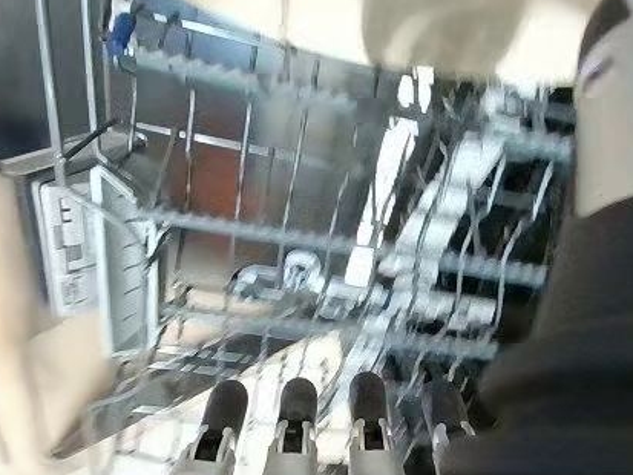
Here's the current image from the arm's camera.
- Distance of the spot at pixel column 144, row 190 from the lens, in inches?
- 12.6 in
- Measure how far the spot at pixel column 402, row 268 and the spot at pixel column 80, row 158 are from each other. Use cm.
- 23.8 cm
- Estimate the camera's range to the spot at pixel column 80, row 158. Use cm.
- 30.5 cm
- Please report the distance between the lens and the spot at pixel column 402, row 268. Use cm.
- 37.4 cm
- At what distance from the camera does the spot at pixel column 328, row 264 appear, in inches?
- 14.7 in
